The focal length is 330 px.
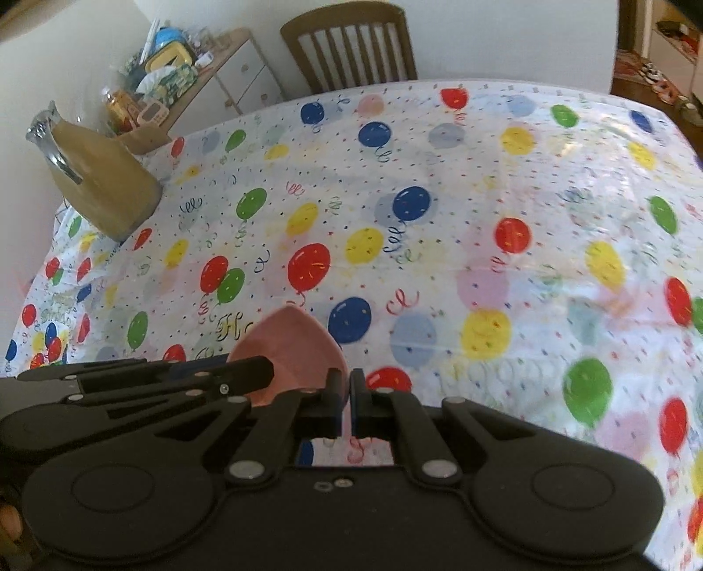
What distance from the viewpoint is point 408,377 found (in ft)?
0.824

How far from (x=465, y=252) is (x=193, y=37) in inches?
47.94

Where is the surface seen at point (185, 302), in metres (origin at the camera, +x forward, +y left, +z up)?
(0.364, 0.193, -0.003)

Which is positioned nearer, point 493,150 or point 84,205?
point 493,150

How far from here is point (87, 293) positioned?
44.8 centimetres

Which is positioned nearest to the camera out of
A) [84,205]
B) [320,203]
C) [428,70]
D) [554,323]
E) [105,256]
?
[554,323]

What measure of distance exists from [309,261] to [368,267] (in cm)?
6.3

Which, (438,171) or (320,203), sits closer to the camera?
(438,171)

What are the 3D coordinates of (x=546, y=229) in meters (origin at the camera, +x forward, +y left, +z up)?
(0.262, -0.190, 0.066)

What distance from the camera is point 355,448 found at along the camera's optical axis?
240mm

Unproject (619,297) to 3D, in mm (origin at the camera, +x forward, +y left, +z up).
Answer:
(213, -242, 2)

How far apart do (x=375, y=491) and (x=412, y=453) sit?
0.014 meters

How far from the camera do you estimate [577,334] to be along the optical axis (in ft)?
0.711

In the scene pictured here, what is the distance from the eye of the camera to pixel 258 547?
37mm

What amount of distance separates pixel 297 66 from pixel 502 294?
116.7 cm

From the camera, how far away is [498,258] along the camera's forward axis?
266mm

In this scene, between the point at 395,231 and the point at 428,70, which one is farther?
the point at 428,70

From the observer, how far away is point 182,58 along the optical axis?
749 mm

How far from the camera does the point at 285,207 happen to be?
1.227 ft

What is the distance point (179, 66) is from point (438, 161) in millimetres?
828

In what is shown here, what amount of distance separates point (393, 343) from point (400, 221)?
12.4 cm

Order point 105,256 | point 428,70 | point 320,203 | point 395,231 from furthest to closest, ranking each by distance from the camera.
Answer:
point 428,70
point 105,256
point 320,203
point 395,231

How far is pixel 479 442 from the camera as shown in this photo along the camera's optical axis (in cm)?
6.4
